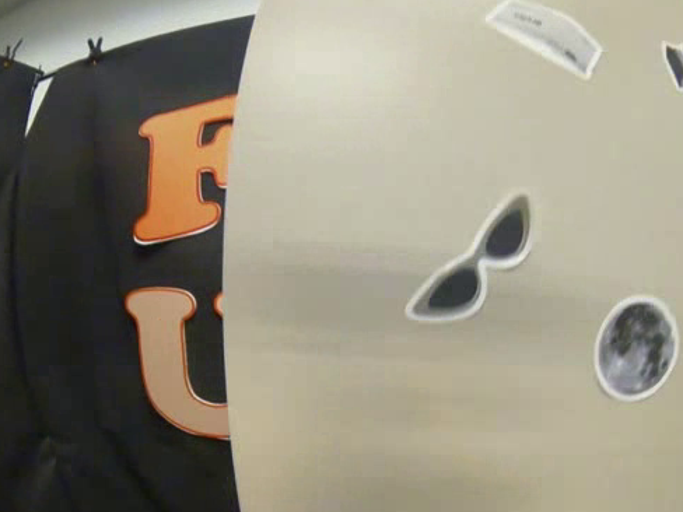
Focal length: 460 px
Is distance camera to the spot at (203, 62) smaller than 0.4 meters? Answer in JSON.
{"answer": false}
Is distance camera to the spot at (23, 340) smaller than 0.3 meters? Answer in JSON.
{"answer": false}
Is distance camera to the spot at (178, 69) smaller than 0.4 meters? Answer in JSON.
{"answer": false}
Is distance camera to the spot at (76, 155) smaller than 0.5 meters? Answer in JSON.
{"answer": false}
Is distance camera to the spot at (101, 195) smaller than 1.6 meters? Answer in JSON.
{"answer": true}
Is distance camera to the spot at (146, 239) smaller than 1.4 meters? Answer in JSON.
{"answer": true}
